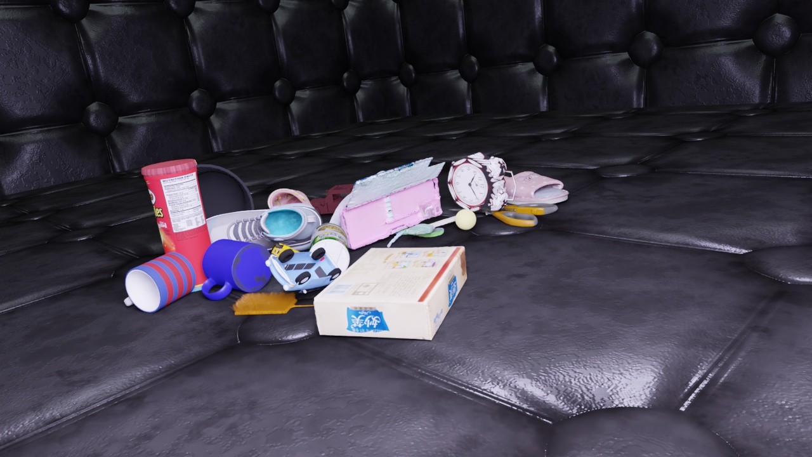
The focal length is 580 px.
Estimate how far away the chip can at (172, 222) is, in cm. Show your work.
Opposite edges: (172, 160), (195, 287)
Real span across the view ~ 21.9 cm
Span in pixels = sqrt((195 - 172)**2 + (287 - 160)**2) = 129 px
Distance = focal length * real span / span in pixels = 580 * 21.9 / 129 = 98.5 cm
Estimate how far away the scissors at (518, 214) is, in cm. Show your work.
Opposite edges: (488, 212), (554, 212)
Real span across the view ~ 13.4 cm
Span in pixels = 554 - 488 = 66 px
Distance = focal length * real span / span in pixels = 580 * 13.4 / 66 = 117.8 cm
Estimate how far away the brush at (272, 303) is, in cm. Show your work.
Opposite edges: (233, 307), (312, 304)
Real span across the view ~ 11.8 cm
Span in pixels = sqrt((312 - 233)**2 + (307 - 304)**2) = 79 px
Distance = focal length * real span / span in pixels = 580 * 11.8 / 79 = 86.6 cm
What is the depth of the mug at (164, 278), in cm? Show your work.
Opposite edges: (124, 303), (195, 272)
Real span across the view ~ 12.4 cm
Span in pixels = sqrt((195 - 124)**2 + (303 - 272)**2) = 77 px
Distance = focal length * real span / span in pixels = 580 * 12.4 / 77 = 93.4 cm
